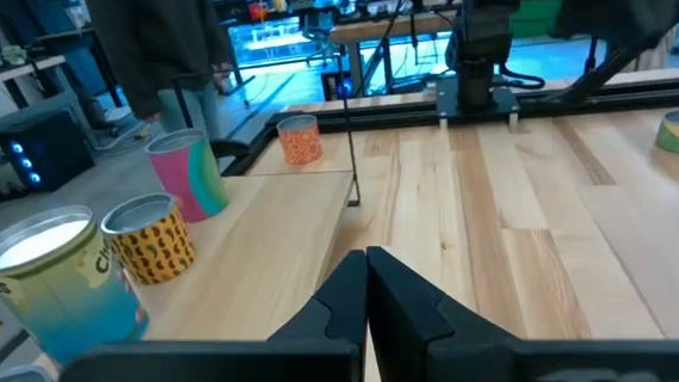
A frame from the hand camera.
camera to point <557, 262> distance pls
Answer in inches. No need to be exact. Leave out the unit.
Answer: 14
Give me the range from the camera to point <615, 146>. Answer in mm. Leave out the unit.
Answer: 512
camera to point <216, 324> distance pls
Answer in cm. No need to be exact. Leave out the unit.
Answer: 28
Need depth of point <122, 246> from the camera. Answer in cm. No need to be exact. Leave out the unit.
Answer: 31
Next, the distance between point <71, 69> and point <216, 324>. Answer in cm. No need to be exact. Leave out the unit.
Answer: 406
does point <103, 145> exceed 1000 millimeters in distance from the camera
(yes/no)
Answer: yes
